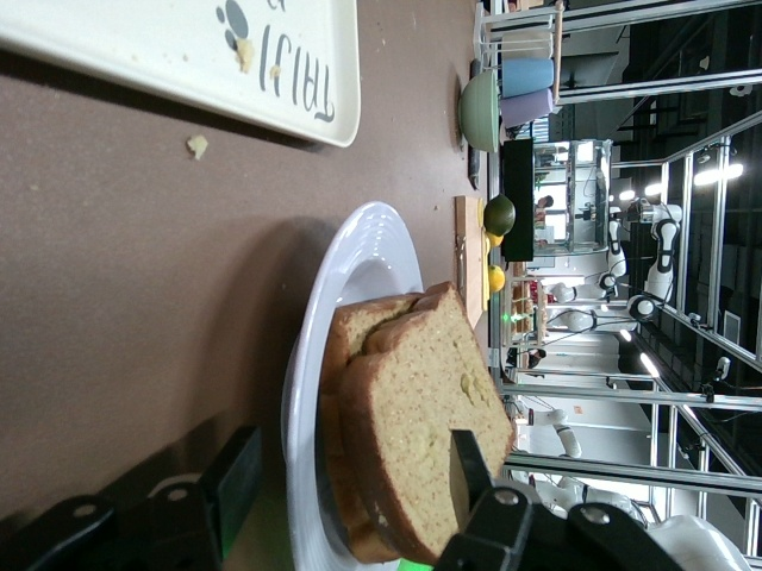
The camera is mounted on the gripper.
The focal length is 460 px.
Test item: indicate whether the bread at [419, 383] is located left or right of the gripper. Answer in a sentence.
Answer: Compared with the jaws, the bread at [419, 383] is off to the right.
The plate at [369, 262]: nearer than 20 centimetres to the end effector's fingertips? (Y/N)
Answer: Y
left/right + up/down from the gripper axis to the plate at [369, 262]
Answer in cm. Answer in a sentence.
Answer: In the end effector's frame, pointing the fingers straight at the plate at [369, 262] calls for a shift of 0.2 centimetres to the right and 7.0 centimetres up.
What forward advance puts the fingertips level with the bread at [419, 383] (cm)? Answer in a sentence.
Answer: The forward offset of the bread at [419, 383] from the gripper's fingertips along the gripper's pointing direction is 6.3 centimetres.
